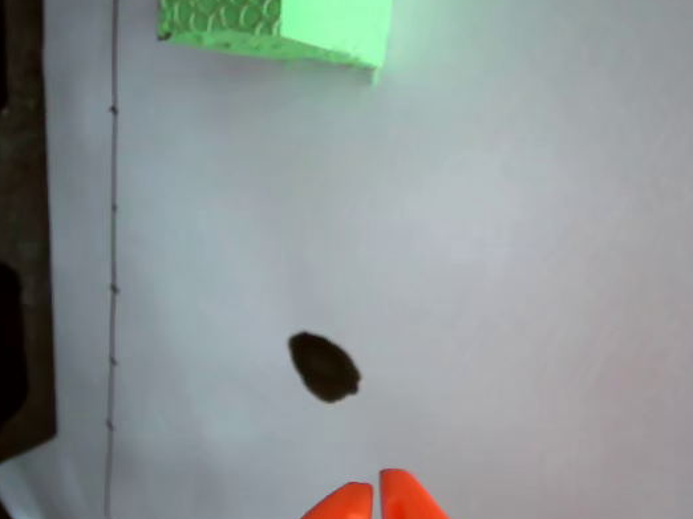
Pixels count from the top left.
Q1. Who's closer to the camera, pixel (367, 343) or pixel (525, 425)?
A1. pixel (525, 425)

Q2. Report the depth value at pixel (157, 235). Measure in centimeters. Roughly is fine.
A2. 18

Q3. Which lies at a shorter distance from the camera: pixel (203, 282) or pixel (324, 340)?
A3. pixel (324, 340)

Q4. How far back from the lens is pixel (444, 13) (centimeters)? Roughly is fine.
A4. 10

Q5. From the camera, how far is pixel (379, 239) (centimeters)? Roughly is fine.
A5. 12

